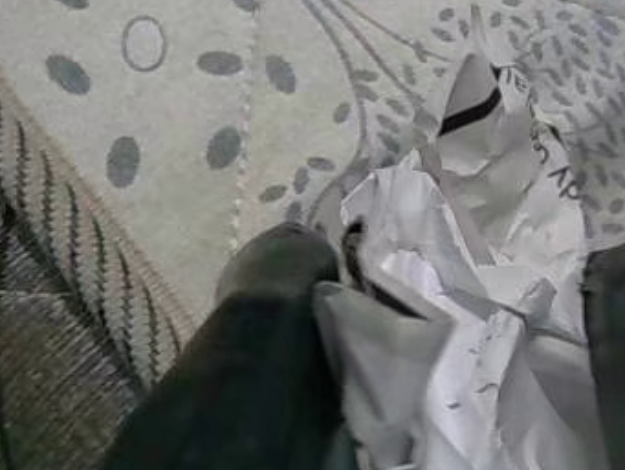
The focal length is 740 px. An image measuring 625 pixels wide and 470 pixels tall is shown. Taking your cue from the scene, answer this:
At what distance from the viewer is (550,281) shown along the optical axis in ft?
0.329

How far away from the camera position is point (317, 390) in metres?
0.080

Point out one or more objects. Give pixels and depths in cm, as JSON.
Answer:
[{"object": "crumpled paper", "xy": [475, 406], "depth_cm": 7.8}]

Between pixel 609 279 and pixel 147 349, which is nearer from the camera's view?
pixel 609 279

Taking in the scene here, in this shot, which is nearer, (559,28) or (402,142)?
(402,142)

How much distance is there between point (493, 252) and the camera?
10.7cm

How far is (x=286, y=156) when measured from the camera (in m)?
0.133

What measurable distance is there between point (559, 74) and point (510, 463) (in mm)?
111

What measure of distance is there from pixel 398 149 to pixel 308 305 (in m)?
0.061

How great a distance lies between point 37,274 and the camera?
0.117 metres

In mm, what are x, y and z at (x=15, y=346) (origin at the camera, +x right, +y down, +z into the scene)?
(-44, 17, 118)

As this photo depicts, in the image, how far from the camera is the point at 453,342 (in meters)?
0.085

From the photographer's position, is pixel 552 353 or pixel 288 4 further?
pixel 288 4

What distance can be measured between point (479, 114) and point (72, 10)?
0.237 feet

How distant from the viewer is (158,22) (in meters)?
0.137

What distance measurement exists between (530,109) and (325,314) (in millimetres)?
58

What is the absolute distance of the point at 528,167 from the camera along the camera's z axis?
4.74 inches

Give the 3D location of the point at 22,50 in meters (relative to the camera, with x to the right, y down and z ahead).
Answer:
(-0.047, -0.030, 0.128)
